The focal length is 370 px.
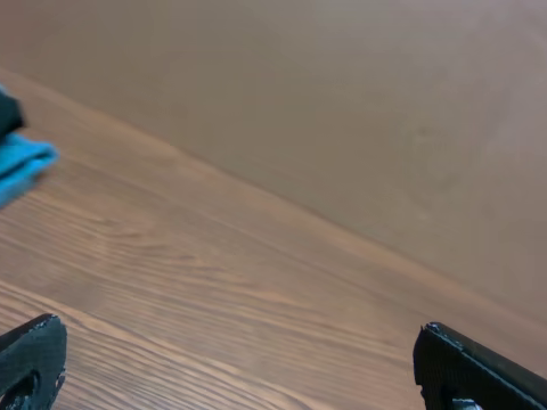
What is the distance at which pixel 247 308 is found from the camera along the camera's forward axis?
380 mm

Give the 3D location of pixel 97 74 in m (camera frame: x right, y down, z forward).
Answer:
(-0.272, -0.201, 0.549)

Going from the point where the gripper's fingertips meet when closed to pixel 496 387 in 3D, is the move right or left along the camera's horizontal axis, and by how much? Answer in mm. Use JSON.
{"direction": "right", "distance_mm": 49}

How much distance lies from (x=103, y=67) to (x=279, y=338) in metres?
0.469

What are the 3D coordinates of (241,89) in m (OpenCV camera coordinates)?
(-0.051, -0.178, 0.570)

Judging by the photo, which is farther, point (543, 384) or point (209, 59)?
point (209, 59)

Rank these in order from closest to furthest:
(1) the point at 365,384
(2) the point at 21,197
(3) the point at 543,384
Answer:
(3) the point at 543,384 < (2) the point at 21,197 < (1) the point at 365,384

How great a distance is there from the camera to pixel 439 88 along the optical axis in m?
0.583

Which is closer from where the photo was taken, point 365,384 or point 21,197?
point 21,197

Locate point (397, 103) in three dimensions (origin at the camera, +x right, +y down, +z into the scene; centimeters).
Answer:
(19.0, -15.8, 59.0)

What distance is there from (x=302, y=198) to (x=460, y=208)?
28.2 centimetres

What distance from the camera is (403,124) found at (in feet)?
1.989

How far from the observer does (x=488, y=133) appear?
620mm

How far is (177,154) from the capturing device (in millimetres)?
590

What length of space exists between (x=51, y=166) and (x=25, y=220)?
0.103m

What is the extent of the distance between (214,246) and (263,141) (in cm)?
23.6

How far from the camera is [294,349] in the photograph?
0.367 metres

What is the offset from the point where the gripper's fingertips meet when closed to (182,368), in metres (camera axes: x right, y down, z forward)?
(-0.063, 0.095, 0.190)

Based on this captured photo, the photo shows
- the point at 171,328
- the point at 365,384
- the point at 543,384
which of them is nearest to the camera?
the point at 543,384

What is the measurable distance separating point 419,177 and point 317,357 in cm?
39.5

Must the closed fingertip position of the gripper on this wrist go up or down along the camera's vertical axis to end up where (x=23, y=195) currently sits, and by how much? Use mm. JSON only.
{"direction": "up", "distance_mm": 44}

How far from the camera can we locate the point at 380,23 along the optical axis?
0.538m

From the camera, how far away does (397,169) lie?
640 millimetres

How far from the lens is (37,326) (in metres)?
0.080

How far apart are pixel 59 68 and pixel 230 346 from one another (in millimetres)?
495

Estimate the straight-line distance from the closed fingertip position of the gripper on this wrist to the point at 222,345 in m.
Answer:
0.249

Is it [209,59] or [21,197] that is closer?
[21,197]
